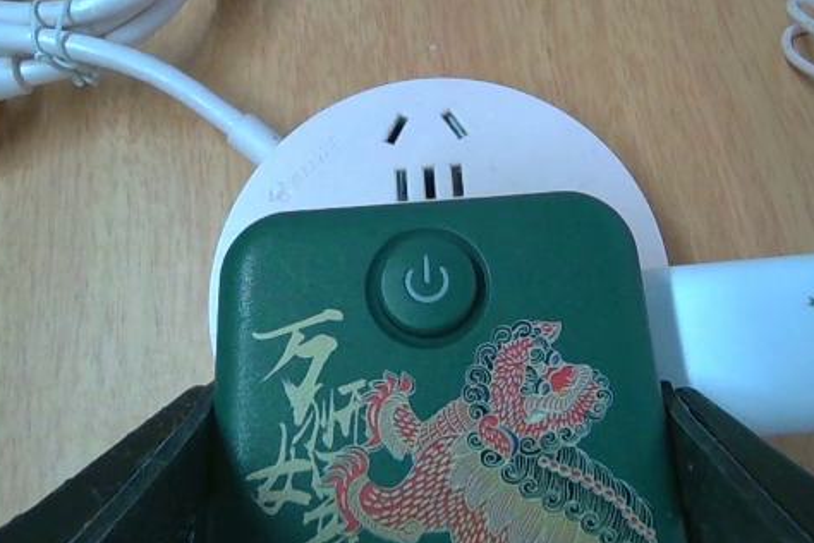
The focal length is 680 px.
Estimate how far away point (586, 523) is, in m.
0.075
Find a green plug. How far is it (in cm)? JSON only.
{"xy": [452, 399], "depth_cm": 8.0}
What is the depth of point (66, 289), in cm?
18.0
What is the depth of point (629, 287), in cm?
8.5
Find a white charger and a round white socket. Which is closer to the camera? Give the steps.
White charger: at (795, 335), depth: about 9.7 cm
Round white socket: at (411, 146), depth: about 15.9 cm
Compare the depths: 9.7 < 15.9
Closer to the camera: white charger
